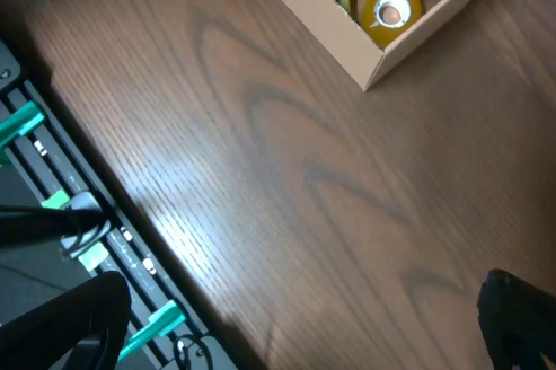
Which way to the box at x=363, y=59 from the tool tip, left or right? Tell me briefly.
Right, that's it.
How far off are the gripper fingertips from the tape roll at x=394, y=9, in millimetres? Tell me briefly.
About 333 mm.
